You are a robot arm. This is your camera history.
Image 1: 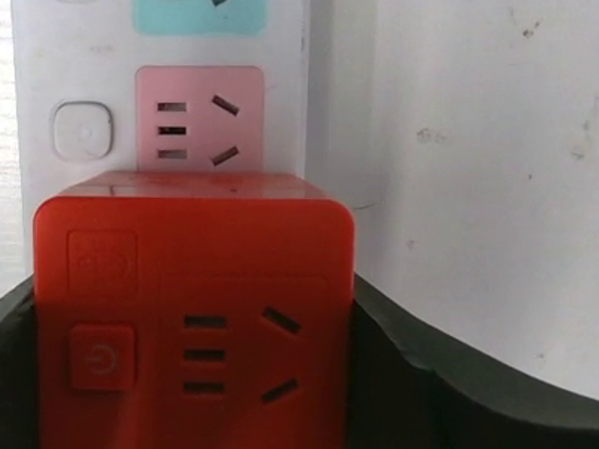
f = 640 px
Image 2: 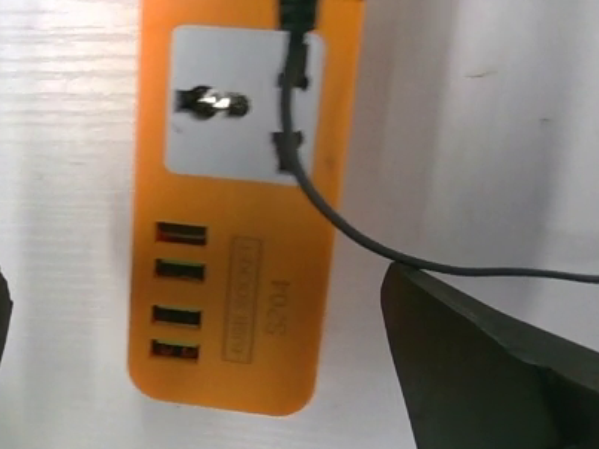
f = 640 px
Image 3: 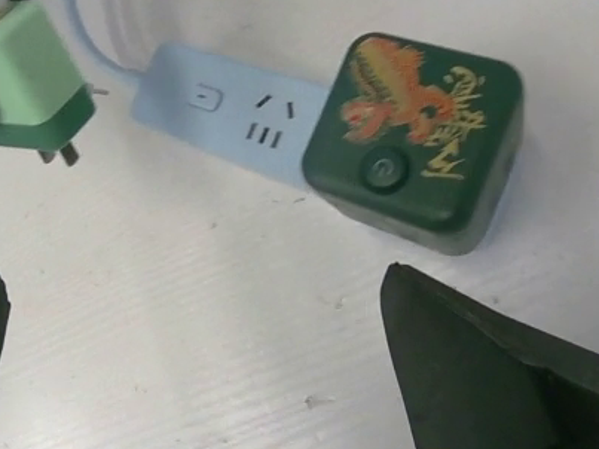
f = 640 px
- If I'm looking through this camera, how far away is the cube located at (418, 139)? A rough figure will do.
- Approx. 20 centimeters
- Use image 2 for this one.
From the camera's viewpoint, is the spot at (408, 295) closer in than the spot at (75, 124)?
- Yes
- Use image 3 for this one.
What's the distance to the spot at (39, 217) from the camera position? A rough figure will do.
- Approx. 34 centimeters
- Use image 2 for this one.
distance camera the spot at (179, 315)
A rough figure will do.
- Approx. 16 centimeters
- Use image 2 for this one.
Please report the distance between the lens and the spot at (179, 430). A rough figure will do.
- Approx. 20 centimeters
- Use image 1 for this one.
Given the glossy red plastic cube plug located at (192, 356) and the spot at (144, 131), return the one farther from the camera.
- The spot at (144, 131)
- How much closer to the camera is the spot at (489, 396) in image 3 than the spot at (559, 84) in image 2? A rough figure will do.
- 7 centimeters
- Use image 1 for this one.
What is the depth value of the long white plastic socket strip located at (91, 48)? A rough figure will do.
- Approx. 16 centimeters
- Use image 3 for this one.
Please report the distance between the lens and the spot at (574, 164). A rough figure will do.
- Approx. 27 centimeters
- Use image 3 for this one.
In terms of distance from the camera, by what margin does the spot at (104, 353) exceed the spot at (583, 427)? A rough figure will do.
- Approx. 23 centimeters
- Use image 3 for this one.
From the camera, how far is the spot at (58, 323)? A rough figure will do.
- Approx. 32 centimeters
